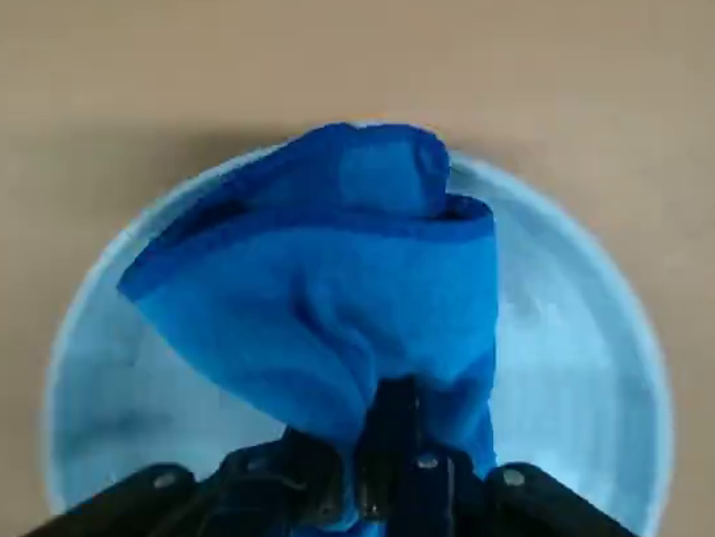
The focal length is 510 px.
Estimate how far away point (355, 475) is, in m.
0.11
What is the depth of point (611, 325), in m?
0.16
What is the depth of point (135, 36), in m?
0.17
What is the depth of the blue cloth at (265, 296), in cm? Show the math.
Actual size ≈ 10.4 cm
Endpoints: (124, 294), (496, 300)
Size in pixels = √((496 − 124)² + (300 − 294)²) = 372 px
Distance = focal length × actual size ÷ size in pixels = 510 × 10.4 ÷ 372 = 14.3 cm
